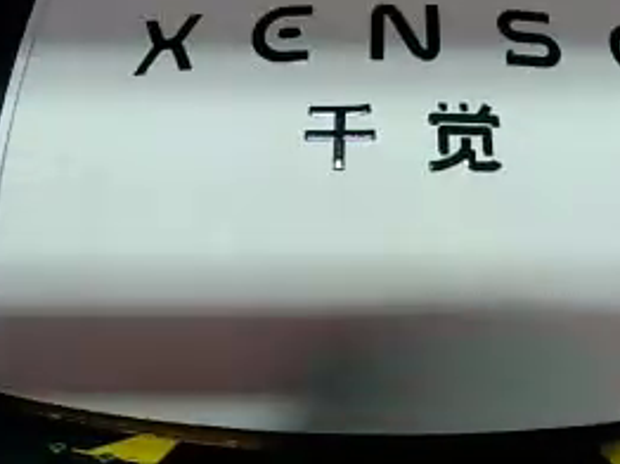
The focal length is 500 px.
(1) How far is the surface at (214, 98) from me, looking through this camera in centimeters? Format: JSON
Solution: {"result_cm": 9.2}
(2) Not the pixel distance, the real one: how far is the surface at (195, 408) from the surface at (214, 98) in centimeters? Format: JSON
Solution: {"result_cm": 5.7}
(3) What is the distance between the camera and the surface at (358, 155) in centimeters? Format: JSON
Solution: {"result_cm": 8.6}
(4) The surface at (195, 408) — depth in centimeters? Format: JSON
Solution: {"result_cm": 8.2}
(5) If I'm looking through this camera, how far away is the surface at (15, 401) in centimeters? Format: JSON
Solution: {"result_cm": 8.8}
